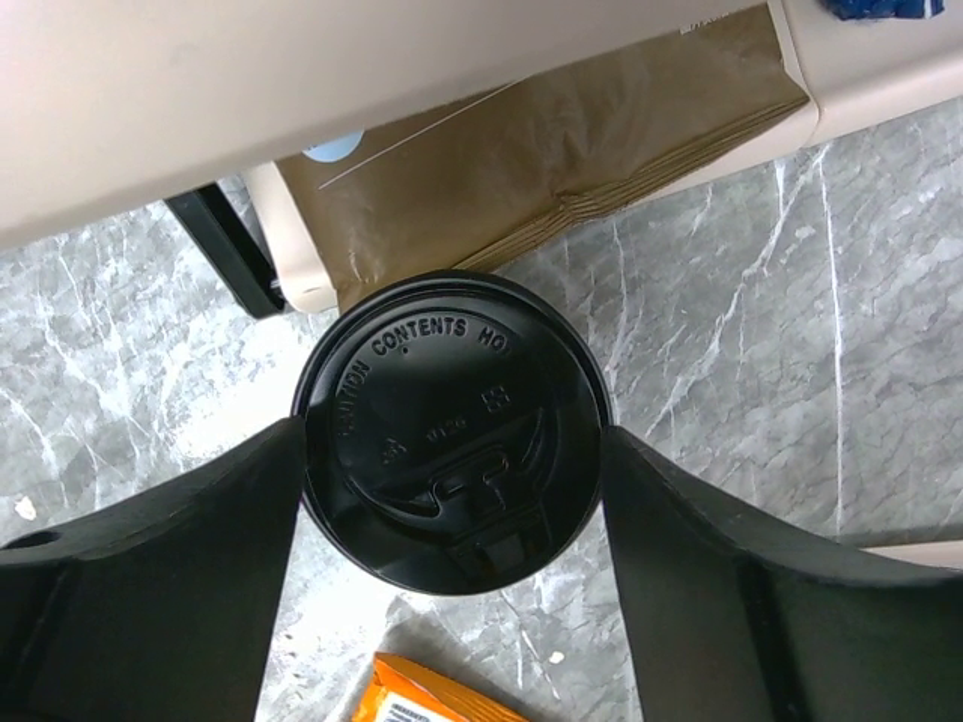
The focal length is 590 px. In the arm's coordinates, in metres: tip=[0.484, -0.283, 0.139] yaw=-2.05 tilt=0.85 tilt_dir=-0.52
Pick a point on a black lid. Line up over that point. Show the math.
Black lid: pixel (453, 399)
Spot straight below the gripper: (456, 431)
Gap right in the image ~ -0.001 m
Gap up in the image ~ 0.008 m
Image right, in the arm's axes = (cos(yaw), sin(yaw)) = (cos(-2.05), sin(-2.05)) = (-0.461, -0.887)
Image up, in the arm's axes = (-sin(yaw), cos(yaw)) = (0.887, -0.461)
Move = gap right * image right + gap up * image up = -0.001 * (-0.461, -0.887) + 0.008 * (0.887, -0.461) = (0.008, -0.003) m
New position = tip + move = (0.484, -0.283) + (0.008, -0.003) = (0.492, -0.286) m
Distance to move = sqrt(0.008**2 + (-0.003)**2) = 0.009 m
Already lined up (within 0.02 m)? 0.009 < 0.02, so yes
